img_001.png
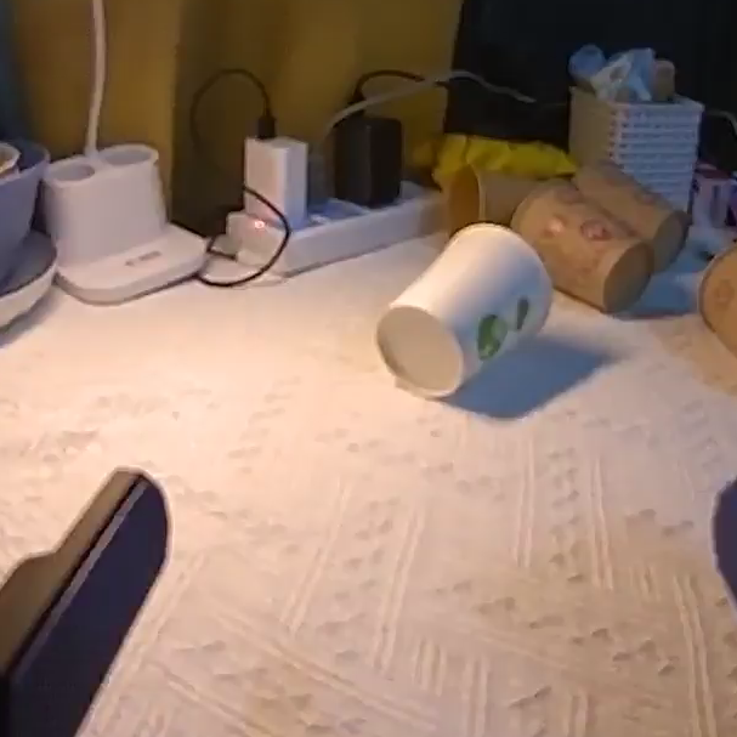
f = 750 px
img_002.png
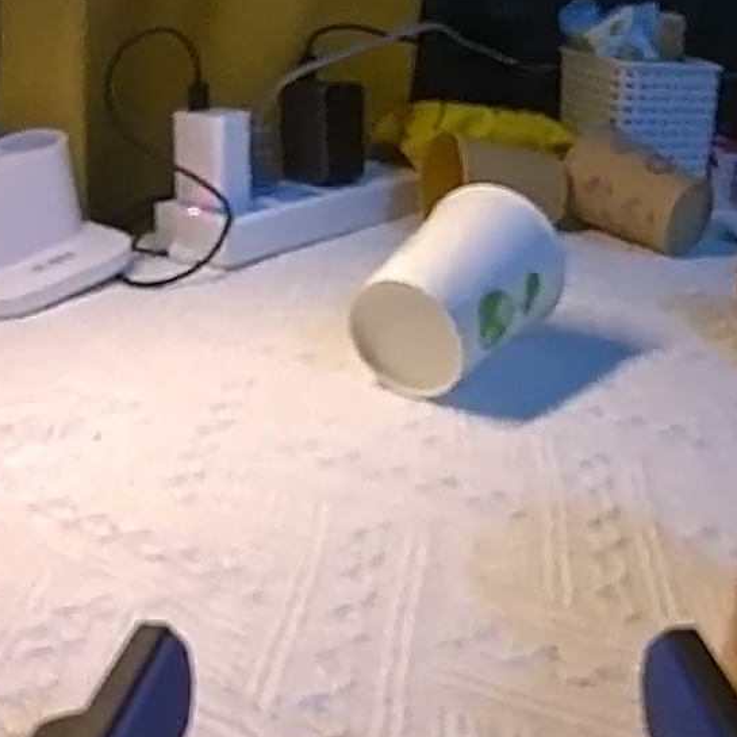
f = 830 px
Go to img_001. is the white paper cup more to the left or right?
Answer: right
